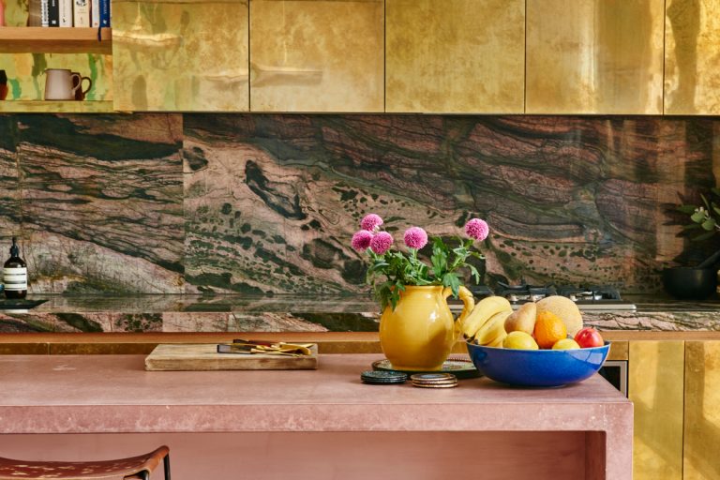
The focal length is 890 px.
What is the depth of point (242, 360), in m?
2.023
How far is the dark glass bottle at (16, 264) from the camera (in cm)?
349.6
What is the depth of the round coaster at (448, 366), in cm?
200.4
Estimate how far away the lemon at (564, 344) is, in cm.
174.8
